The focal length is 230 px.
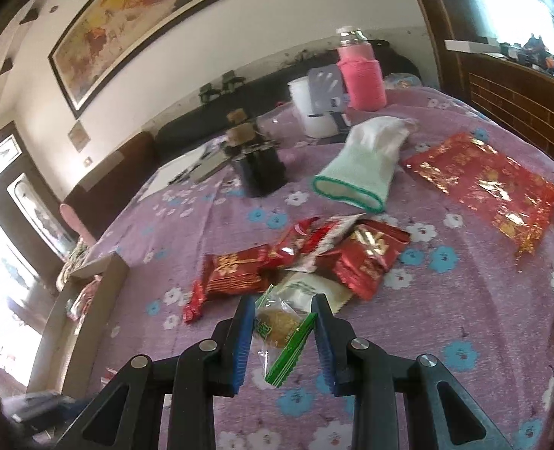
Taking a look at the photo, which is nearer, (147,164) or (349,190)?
(349,190)

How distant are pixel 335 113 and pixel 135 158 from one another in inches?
65.90

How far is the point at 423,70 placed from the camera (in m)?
1.05

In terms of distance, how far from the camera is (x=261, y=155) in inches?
10.79

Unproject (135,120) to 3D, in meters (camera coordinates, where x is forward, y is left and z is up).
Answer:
(1.636, 1.238, 0.933)

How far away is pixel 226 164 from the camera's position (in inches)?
18.11

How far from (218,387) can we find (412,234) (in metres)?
0.17

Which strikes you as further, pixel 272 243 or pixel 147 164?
pixel 147 164

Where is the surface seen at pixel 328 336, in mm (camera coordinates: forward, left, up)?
(83, -20, -44)

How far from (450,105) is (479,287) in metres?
0.37

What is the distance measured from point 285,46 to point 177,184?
4.409 feet

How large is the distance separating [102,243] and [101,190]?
41.85 inches

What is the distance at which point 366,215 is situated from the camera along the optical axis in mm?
206

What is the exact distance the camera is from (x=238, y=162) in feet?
0.92

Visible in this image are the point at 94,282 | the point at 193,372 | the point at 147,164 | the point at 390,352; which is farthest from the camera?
the point at 147,164

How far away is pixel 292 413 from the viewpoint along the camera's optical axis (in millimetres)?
106

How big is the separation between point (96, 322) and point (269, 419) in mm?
258

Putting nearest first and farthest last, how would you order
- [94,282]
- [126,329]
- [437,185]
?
[437,185]
[126,329]
[94,282]

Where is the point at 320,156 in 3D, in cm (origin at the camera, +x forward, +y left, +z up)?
(30.7, -5.9, 9.4)

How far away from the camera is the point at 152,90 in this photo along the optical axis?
1.47 m

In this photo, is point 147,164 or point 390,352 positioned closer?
point 390,352

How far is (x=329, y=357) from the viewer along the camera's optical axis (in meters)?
0.07

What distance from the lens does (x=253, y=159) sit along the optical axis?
275mm
